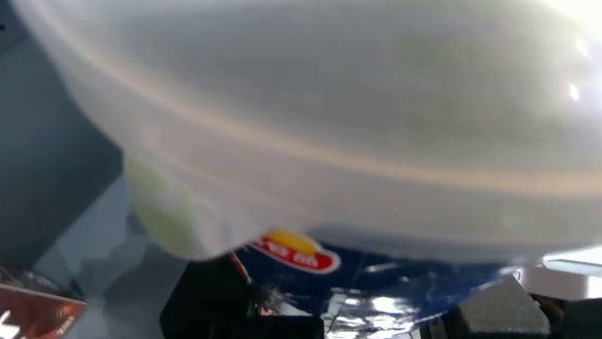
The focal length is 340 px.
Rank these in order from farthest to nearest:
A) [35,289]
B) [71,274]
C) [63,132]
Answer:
[63,132] > [71,274] > [35,289]

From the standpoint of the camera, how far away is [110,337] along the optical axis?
0.213 meters

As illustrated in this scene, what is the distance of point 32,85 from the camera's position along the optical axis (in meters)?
0.286

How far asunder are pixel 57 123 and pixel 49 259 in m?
0.111

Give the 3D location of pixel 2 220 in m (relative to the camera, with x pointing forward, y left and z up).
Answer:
(0.235, 0.207, -0.036)

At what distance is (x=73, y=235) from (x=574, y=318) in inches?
16.96

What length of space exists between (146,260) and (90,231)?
0.150 ft

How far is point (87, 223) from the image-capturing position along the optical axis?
243 millimetres

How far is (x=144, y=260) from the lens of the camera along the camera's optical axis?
0.237 metres

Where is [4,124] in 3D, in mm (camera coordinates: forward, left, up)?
(267, 233, 35)

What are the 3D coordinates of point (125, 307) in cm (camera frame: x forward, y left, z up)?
(22.2, 11.6, -9.1)

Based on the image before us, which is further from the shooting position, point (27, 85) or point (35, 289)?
point (27, 85)

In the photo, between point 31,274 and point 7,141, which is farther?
point 7,141

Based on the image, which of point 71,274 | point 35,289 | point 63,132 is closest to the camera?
point 35,289

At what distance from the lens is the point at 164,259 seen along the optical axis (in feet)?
0.787

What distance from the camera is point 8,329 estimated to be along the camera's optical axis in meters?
0.161

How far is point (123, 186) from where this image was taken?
0.259 m

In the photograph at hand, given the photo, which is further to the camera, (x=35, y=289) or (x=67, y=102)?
(x=67, y=102)

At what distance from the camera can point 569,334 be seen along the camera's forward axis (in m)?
0.306

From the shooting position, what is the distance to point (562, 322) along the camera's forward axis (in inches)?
12.32

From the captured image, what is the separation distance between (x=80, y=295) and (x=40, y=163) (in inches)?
4.25
